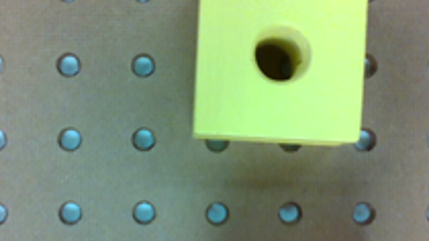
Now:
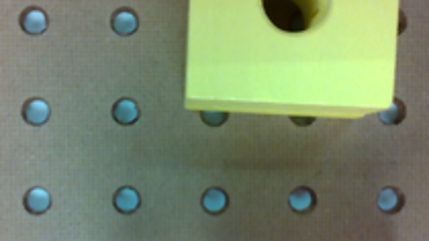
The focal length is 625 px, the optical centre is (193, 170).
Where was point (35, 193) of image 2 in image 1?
[69, 206]
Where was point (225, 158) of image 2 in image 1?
[226, 178]
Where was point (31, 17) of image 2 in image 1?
[66, 61]
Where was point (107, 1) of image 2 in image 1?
[128, 48]
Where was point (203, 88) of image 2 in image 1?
[207, 124]
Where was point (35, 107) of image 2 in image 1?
[69, 135]
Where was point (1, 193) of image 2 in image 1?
[40, 206]
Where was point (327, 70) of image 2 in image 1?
[307, 111]
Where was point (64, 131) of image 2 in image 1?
[92, 156]
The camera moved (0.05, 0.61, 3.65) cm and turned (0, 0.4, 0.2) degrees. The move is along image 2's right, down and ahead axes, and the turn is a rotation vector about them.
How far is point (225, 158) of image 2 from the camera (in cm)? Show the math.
In image 1: (226, 178)
Lens distortion: small
Without the rotation = (226, 178) rotated by (0, -0.4, -0.2) degrees = (222, 178)
Shift in y = 178 - 158 = 20 px
Pixels from centre = 178 - 170 = 8 px
Depth = (focal length · move down - pixels from centre · move ahead) / shift = (625 · 0.61 - 8 · 3.65) / 20 = (381.25 - 29.2) / 20 = 352.05 / 20 = 17.6 cm
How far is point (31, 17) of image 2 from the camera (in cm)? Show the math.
In image 1: (66, 61)
Lens distortion: small
Without the rotation = (66, 61) rotated by (0, -0.4, -0.2) degrees = (61, 61)
Shift in y = 61 - 17 = 44 px
Pixels from centre = 61 - 170 = -109 px
Depth = (focal length · move down - pixels from centre · move ahead) / shift = (625 · 0.61 - (-109) · 3.65) / 44 = (381.25 - (-397.85)) / 44 = 779.1 / 44 = 17.7 cm
